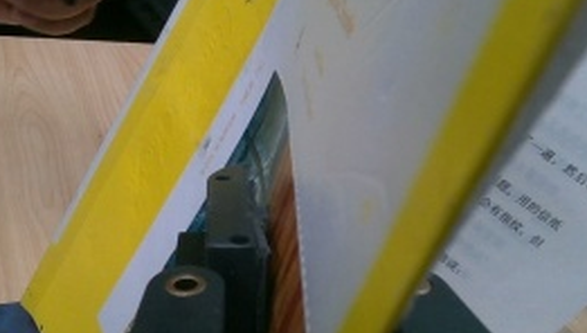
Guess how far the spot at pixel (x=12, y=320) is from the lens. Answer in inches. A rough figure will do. 8 in
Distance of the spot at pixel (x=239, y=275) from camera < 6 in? Yes
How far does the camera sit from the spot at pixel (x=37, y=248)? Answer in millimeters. 289 mm
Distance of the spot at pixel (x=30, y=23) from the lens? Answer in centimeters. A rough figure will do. 24 cm
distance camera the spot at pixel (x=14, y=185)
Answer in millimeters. 323 mm
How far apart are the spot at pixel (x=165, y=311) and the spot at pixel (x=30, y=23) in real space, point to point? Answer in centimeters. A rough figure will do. 24 cm
